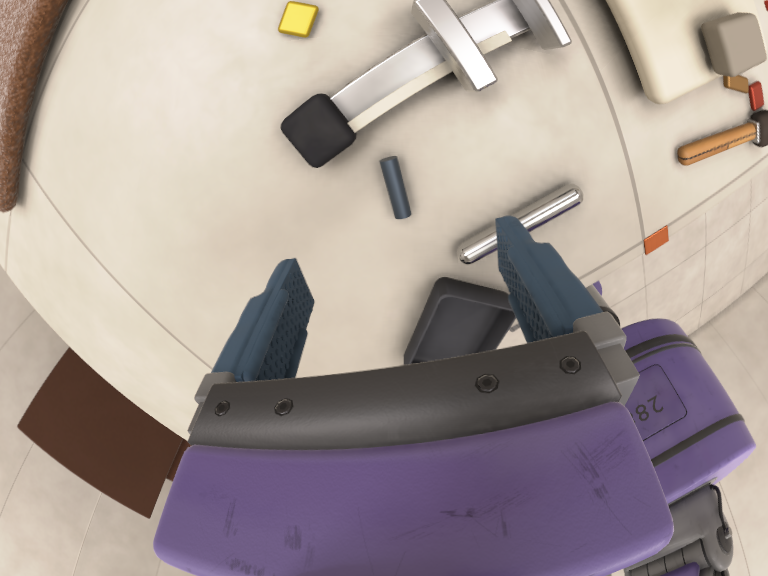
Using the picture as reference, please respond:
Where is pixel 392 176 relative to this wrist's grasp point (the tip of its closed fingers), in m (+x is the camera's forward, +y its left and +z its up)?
(0.104, 0.000, 0.080)

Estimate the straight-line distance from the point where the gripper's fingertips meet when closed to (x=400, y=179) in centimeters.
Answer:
13.3

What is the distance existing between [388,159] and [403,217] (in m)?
0.05

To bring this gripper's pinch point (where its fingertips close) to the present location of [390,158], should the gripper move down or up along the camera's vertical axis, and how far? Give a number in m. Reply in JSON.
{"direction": "up", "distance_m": 0.095}

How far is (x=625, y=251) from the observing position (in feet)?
0.99

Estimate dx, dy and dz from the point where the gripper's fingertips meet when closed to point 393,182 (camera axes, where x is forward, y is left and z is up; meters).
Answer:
(0.107, -0.001, 0.076)

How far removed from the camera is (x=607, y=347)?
0.220 ft

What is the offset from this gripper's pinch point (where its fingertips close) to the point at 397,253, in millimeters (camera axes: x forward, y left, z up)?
(164, -6, 22)

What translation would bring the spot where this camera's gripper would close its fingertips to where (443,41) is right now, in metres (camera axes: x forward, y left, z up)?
(0.012, -0.032, 0.148)

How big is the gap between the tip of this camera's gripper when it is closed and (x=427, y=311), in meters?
0.19

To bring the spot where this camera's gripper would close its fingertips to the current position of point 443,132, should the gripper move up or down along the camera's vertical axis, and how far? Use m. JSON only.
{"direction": "up", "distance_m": 0.118}

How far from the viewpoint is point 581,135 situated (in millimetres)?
236

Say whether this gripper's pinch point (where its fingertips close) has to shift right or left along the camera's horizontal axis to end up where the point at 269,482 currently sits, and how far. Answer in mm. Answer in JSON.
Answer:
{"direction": "left", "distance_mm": 28}

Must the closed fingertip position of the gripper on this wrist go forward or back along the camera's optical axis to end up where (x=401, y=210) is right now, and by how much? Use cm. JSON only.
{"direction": "forward", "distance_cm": 12.2}

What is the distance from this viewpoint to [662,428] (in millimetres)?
257

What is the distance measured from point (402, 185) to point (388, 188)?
1.2 centimetres

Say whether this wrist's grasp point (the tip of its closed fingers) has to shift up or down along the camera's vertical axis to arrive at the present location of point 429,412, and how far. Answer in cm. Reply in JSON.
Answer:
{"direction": "down", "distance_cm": 3.6}

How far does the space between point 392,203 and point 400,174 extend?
27mm

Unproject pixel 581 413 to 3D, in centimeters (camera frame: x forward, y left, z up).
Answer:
(4.7, -3.5, -2.2)

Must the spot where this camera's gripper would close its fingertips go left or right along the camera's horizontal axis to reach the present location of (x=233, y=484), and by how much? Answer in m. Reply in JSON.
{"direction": "left", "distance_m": 0.036}
